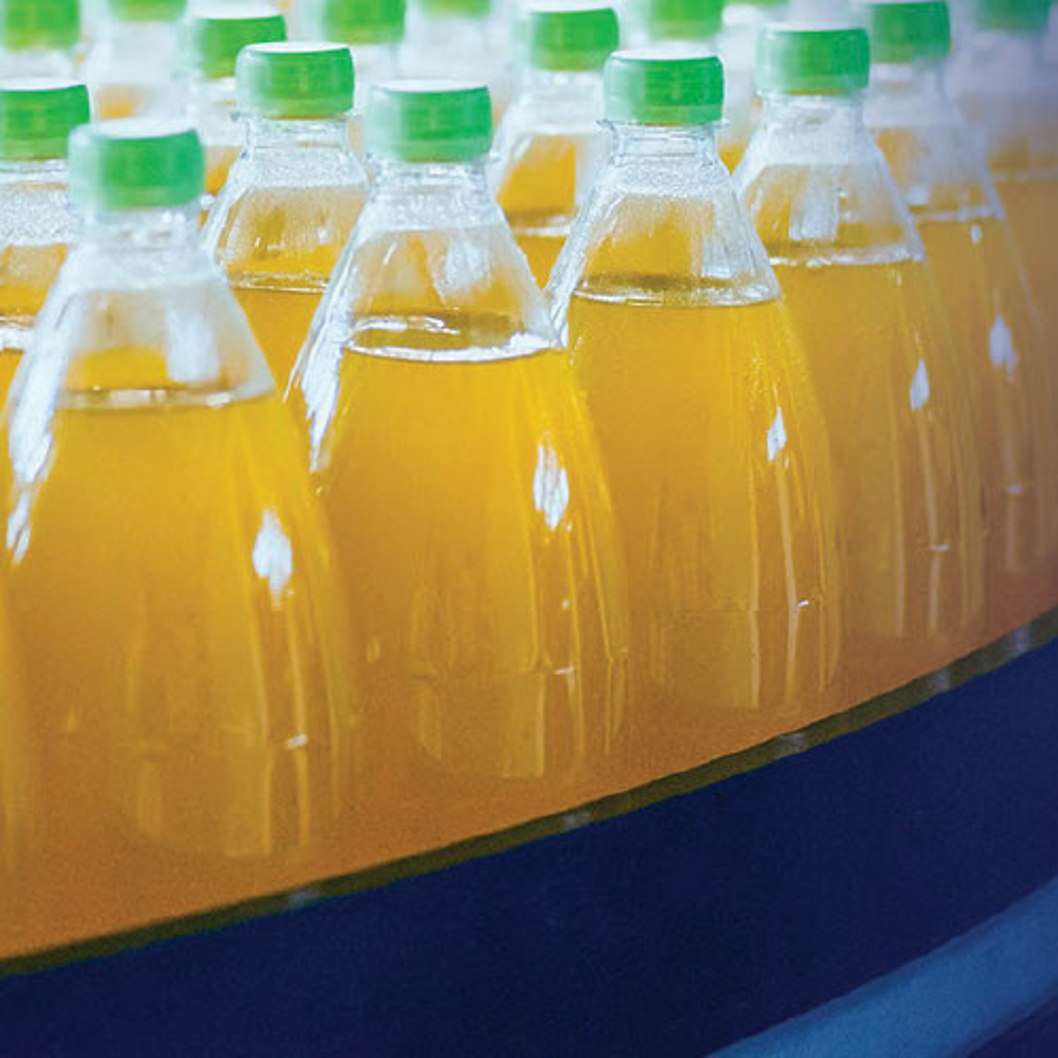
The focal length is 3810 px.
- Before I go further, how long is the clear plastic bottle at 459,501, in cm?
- 18.4 centimeters.
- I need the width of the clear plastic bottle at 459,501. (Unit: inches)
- 2.7 inches.
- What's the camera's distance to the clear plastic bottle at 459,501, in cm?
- 94.4 centimeters.
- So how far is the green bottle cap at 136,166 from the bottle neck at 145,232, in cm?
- 3.9 centimeters.
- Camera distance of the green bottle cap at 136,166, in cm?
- 86.4 centimeters.
